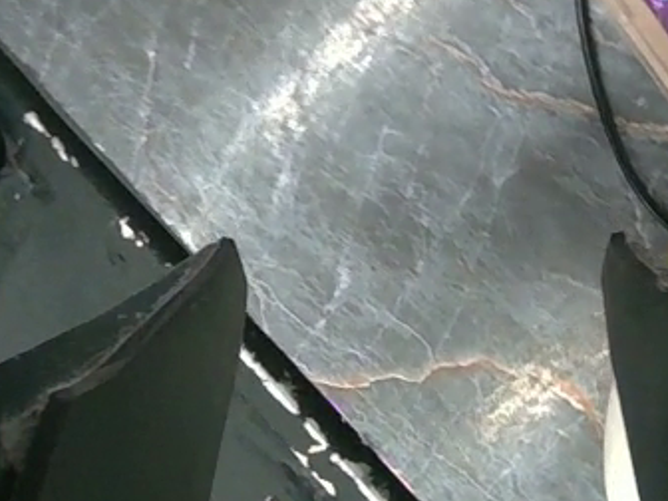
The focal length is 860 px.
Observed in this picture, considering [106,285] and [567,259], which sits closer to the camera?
[567,259]

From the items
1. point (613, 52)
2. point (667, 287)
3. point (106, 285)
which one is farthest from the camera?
point (106, 285)

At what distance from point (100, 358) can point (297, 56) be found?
108 mm

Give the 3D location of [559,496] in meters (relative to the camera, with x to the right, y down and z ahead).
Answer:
(0.052, 0.055, 0.197)

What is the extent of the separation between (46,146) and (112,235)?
0.090 feet

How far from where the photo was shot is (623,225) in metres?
0.17

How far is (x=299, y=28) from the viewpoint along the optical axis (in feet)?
0.61

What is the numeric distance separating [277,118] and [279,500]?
9.7 cm

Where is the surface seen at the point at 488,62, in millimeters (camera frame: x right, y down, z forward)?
(32, -39, 173)

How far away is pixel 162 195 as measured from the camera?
0.697 feet

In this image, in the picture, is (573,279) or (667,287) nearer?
(667,287)

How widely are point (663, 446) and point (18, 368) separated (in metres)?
0.08

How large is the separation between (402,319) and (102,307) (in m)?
0.08

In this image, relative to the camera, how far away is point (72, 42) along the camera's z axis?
0.686 ft

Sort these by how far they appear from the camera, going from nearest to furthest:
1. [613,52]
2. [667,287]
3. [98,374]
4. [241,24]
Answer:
1. [98,374]
2. [667,287]
3. [613,52]
4. [241,24]

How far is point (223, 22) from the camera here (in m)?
0.19

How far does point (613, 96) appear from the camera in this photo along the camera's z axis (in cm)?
16.5

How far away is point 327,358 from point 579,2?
101 millimetres

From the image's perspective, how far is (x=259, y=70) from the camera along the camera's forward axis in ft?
0.63

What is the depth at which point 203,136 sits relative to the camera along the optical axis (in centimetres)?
20.3

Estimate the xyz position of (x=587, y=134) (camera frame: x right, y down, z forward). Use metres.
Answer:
(0.052, -0.024, 0.169)

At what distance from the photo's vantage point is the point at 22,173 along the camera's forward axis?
0.23 metres

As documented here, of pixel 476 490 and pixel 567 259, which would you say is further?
pixel 476 490
